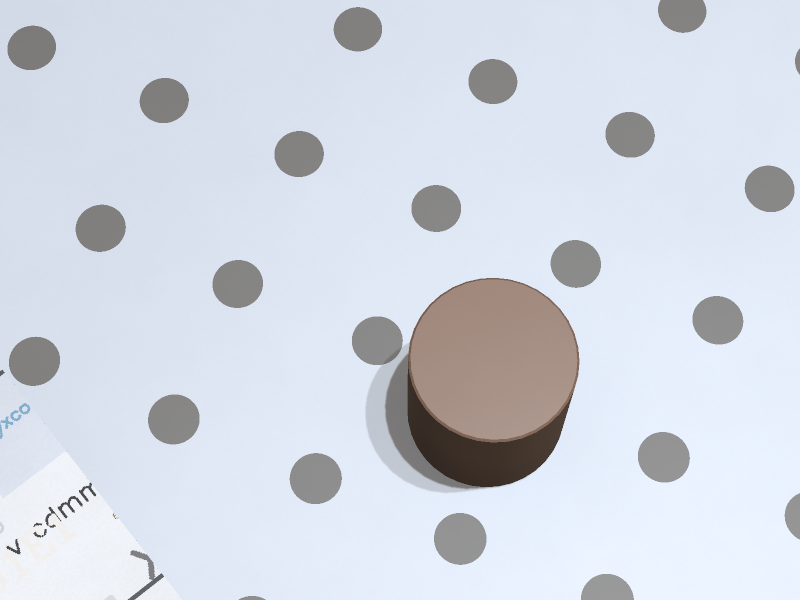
| measured depth of the cylinder located at (490, 381) | 57.3 cm |
| range to the spot at pixel (433, 178) | 65.3 cm |
| the spot at pixel (725, 548)–the cylinder located at (490, 381) distance | 9.9 cm |
| the spot at pixel (155, 589) distance from viewpoint | 61.3 cm |
| the spot at pixel (110, 586) → the spot at pixel (155, 589) length | 1.3 cm |
